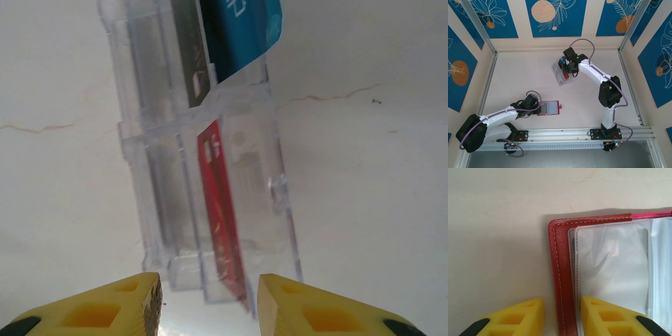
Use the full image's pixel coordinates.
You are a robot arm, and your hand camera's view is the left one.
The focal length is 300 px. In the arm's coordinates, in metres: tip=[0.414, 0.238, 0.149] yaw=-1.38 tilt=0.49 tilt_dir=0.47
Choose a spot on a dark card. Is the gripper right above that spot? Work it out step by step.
Dark card: pixel (189, 53)
Spot straight below the gripper: (233, 225)
Error right in the picture ≈ -0.020 m
Error up in the picture ≈ 0.102 m
Picture right, in the arm's axes = (cos(yaw), sin(yaw)) = (cos(-1.38), sin(-1.38)) = (0.190, -0.982)
Picture up, in the arm's axes = (-sin(yaw), cos(yaw)) = (0.982, 0.190)
Move = error right * picture right + error up * picture up = -0.020 * (0.190, -0.982) + 0.102 * (0.982, 0.190) = (0.096, 0.039) m
Goal = tip + move = (0.414, 0.238) + (0.096, 0.039) = (0.510, 0.277) m
Length of the move = sqrt(0.096^2 + 0.039^2) = 0.104 m
Lined up (within 0.02 m)? 0.104 >= 0.02, so no
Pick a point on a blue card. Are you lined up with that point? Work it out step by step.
Blue card: pixel (240, 30)
Spot straight below the gripper: (233, 225)
Error right in the picture ≈ 0.008 m
Error up in the picture ≈ 0.098 m
Picture right, in the arm's axes = (cos(yaw), sin(yaw)) = (cos(-1.38), sin(-1.38)) = (0.190, -0.982)
Picture up, in the arm's axes = (-sin(yaw), cos(yaw)) = (0.982, 0.190)
Move = error right * picture right + error up * picture up = 0.008 * (0.190, -0.982) + 0.098 * (0.982, 0.190) = (0.098, 0.011) m
Goal = tip + move = (0.414, 0.238) + (0.098, 0.011) = (0.512, 0.249) m
Length of the move = sqrt(0.098^2 + 0.011^2) = 0.099 m
Lined up (within 0.02 m)? 0.099 >= 0.02, so no
